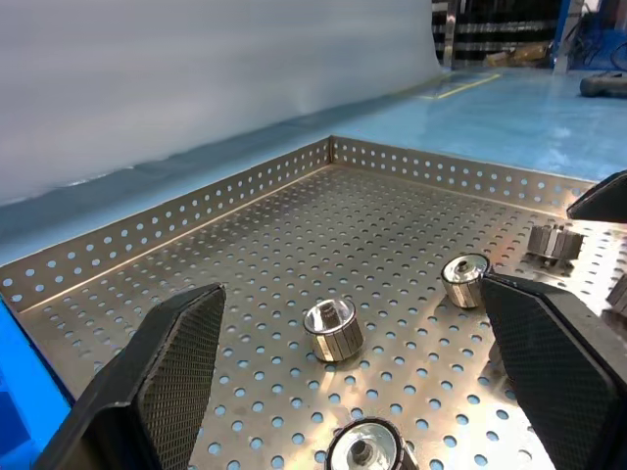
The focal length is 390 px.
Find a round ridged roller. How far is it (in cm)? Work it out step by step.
Pixel: (331, 327)
Endpoints: (324, 300), (343, 359)
Size in the image = √((343 - 324)² + (359 - 300)²) = 62 px
Physical size ≈ 4.1 cm
Distance = focal length · physical size / size in the image = 390 · 4.1 / 62 = 25.8 cm
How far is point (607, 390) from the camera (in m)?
0.06
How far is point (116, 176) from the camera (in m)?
0.55
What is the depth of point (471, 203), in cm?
41.9
